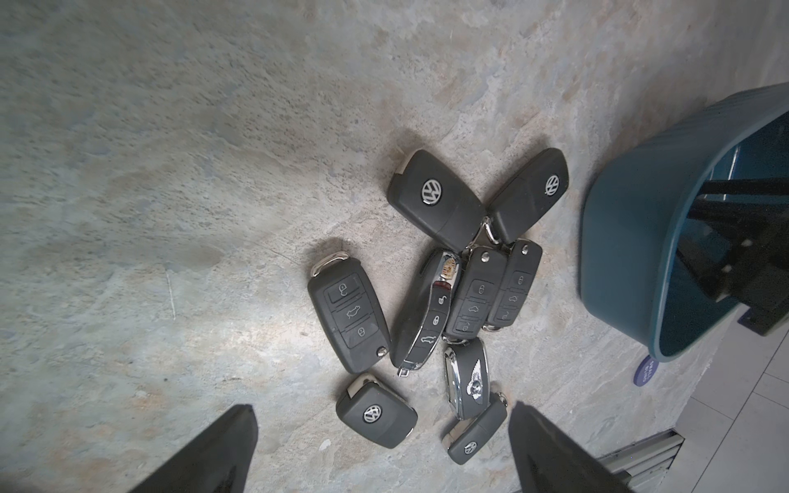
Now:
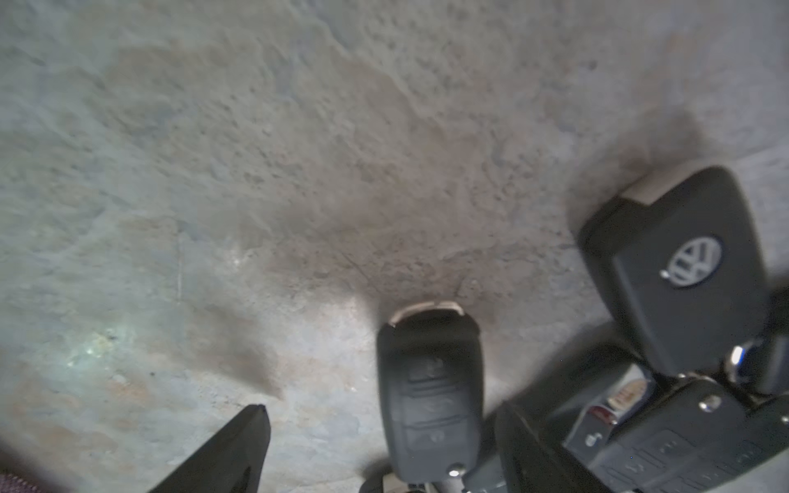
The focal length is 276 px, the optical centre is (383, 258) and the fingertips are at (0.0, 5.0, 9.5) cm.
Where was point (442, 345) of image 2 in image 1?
[342, 275]
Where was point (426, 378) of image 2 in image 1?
[341, 297]
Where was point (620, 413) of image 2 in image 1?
[450, 281]
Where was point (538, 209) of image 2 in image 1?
[363, 191]
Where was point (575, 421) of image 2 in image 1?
[429, 293]
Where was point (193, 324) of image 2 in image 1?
[188, 329]
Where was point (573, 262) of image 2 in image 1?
[394, 212]
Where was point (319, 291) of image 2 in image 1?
[263, 277]
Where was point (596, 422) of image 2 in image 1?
[439, 290]
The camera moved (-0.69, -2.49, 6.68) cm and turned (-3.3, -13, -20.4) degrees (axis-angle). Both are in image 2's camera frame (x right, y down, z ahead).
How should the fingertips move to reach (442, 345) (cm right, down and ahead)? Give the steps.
Same point in image 1: (342, 275)
Lens distortion: small
With the camera's turn undone = (342, 275) rotated by (3.3, 13, 20.4) degrees = (403, 255)
Disparity in y = 255 - 345 = -90 px
Pixels from centre = 255 - 258 = -3 px
Depth = (focal length * move down - pixels from centre * move ahead) / disparity = (276 * (-2.49) - (-3) * 6.68) / (-90) = (-687.24 - (-20.04)) / (-90) = -667.2 / (-90) = 7.4 cm
Right of the camera = (x - centre x) * depth / focal length = (442 - 383) * 7.4 / 276 = 1.6 cm
Down from the camera = (y - centre y) * depth / focal length = (345 - 258) * 7.4 / 276 = 2.3 cm
Offset = (right, down, depth) - fingertips = (1.6, 2.3, 7.4) - (0.0, 5.0, 9.5) = (1.6, -2.7, -2.1) cm
Between the fingers? no
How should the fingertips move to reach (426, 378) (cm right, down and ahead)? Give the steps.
Same point in image 1: (341, 297)
Lens distortion: small
With the camera's turn undone = (341, 297) rotated by (3.3, 13, 20.4) degrees = (395, 275)
Disparity in y = 275 - 378 = -103 px
Pixels from centre = 275 - 258 = 17 px
Depth = (focal length * move down - pixels from centre * move ahead) / disparity = (276 * (-2.49) - 17 * 6.68) / (-103) = (-687.24 - 113.56) / (-103) = -800.8 / (-103) = 7.8 cm
Right of the camera ~ 1.2 cm
Down from the camera ~ 3.2 cm
Offset = (right, down, depth) - fingertips = (1.2, 3.2, 7.8) - (0.0, 5.0, 9.5) = (1.2, -1.8, -1.7) cm
Between the fingers? no
